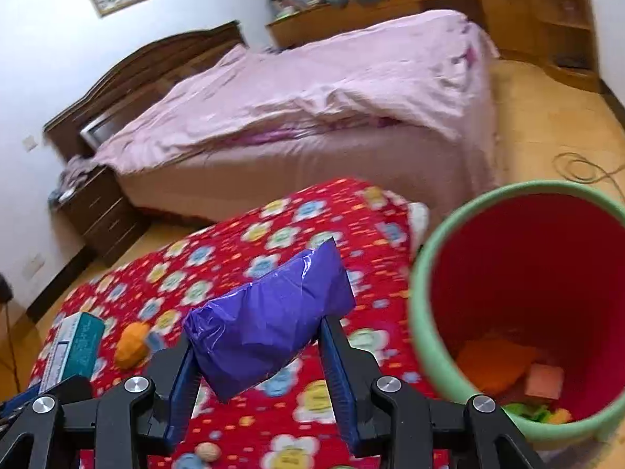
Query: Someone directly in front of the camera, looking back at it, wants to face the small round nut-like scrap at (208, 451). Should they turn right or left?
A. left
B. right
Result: B
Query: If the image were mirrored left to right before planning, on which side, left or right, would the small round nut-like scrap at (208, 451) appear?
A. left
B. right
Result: B
